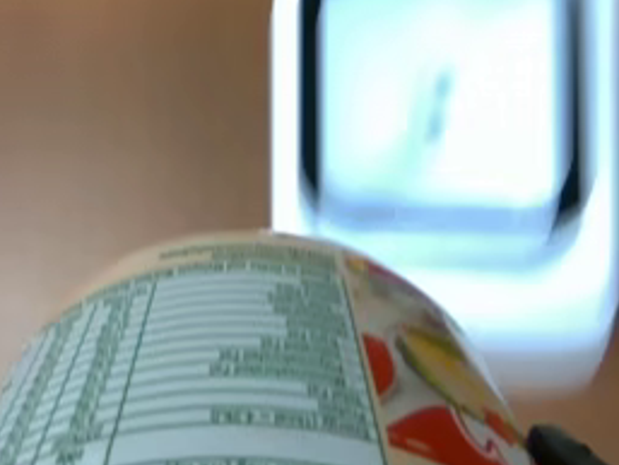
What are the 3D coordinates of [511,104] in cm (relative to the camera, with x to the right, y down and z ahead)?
(4.9, -3.2, 19.5)

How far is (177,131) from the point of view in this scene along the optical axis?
0.925 ft

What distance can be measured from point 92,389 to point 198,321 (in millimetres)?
13

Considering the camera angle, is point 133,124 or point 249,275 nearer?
point 249,275

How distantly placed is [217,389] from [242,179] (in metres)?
0.202

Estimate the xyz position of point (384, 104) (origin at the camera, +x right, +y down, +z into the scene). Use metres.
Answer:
(0.019, -0.033, 0.200)

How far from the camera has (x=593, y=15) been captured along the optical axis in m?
0.195

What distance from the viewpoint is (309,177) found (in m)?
0.209

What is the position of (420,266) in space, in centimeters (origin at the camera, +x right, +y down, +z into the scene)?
(3.2, 0.9, 23.3)

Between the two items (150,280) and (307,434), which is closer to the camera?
(307,434)

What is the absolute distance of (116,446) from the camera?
7.0 centimetres

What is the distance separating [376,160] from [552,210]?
1.78 inches

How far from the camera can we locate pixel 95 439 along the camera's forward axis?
0.072m

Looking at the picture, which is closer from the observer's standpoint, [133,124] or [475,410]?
[475,410]

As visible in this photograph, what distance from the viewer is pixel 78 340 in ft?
0.289

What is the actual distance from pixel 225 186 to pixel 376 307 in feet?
0.614

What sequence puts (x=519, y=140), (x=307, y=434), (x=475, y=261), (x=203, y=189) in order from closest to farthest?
(x=307, y=434)
(x=519, y=140)
(x=475, y=261)
(x=203, y=189)

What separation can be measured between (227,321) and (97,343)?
0.015 metres

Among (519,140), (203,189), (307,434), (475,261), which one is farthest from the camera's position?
(203,189)

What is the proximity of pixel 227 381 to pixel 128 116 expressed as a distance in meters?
0.226

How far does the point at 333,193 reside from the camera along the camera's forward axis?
210 millimetres

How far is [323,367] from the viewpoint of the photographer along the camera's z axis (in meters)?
0.080

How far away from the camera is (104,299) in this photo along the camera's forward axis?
0.310 ft
